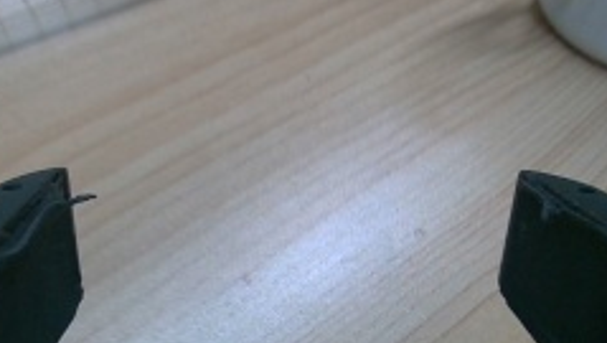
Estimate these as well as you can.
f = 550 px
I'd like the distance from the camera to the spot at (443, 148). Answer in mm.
197 mm
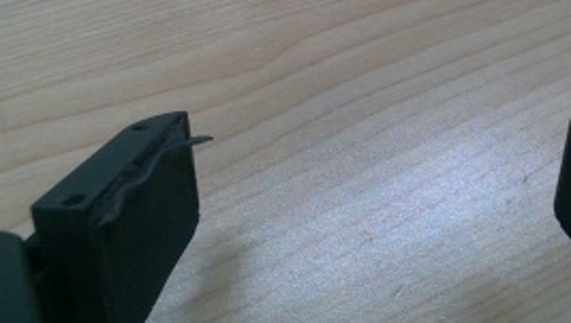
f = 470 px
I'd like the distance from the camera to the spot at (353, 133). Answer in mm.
138 mm
